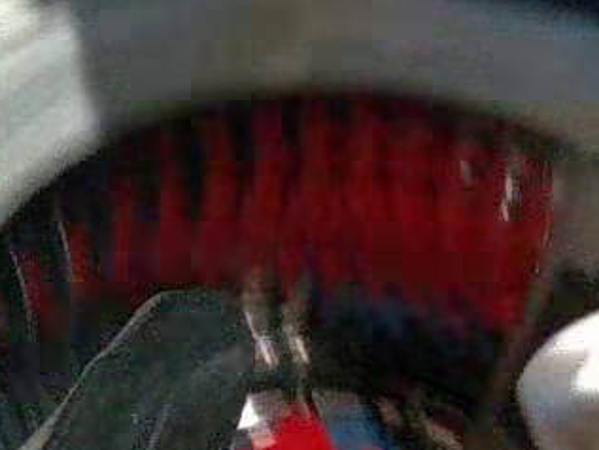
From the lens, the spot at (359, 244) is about 25.2 in away.
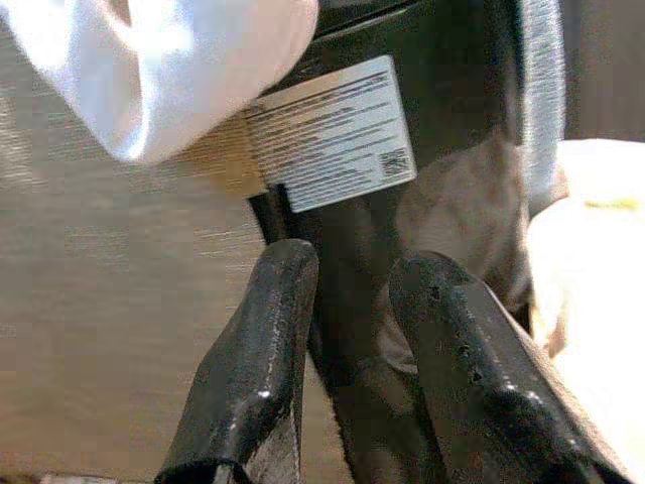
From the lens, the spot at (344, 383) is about 8.8 in away.
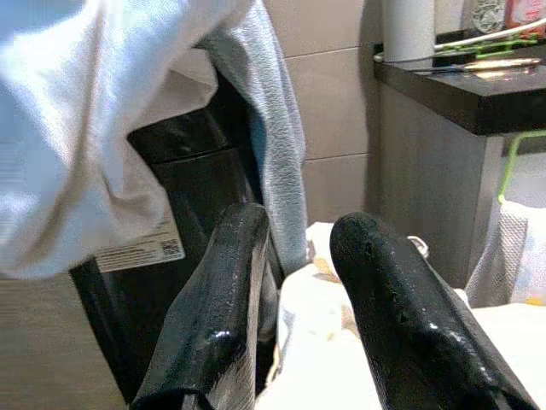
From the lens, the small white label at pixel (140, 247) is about 8.3 in away.
